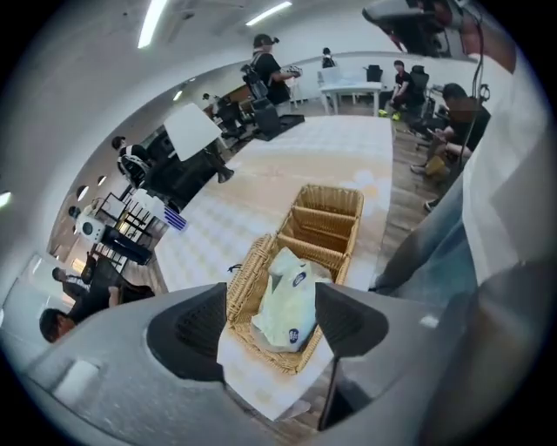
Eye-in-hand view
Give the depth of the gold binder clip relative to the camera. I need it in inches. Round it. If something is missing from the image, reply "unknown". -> unknown
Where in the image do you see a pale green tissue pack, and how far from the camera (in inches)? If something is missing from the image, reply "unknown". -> (286, 300), 7 inches
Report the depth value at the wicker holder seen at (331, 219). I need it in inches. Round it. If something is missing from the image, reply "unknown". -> 9 inches from the camera.
